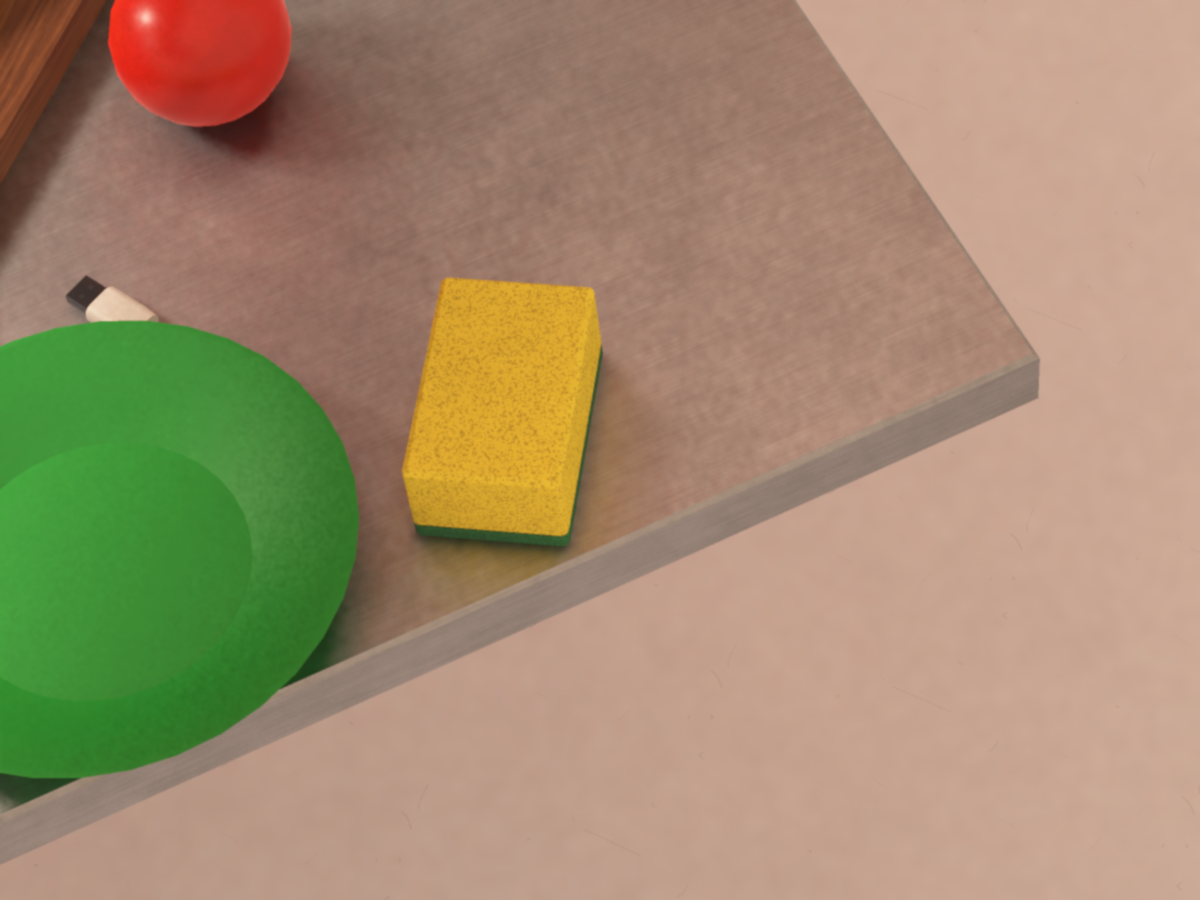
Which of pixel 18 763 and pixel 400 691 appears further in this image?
pixel 400 691

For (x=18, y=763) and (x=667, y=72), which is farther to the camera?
(x=667, y=72)

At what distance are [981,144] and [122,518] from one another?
39.38 inches

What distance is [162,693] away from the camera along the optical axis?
1.239 m

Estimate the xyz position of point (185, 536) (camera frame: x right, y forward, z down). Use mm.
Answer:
(-149, 1277, 31)

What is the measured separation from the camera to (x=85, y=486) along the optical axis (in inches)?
50.88

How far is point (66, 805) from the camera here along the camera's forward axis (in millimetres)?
1235

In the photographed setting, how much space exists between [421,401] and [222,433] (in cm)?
8.4

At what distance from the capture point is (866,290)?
4.322 ft

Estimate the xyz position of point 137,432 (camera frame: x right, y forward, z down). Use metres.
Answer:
(-0.170, 1.302, -0.006)

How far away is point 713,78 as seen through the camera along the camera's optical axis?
4.524 feet

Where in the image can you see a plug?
[106, 303]

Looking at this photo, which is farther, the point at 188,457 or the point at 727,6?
the point at 727,6

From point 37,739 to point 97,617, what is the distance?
0.057 meters

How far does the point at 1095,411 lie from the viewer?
81.02 inches

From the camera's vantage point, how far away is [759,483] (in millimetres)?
1276

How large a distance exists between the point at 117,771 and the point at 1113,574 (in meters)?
0.915

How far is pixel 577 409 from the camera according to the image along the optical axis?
4.132 ft
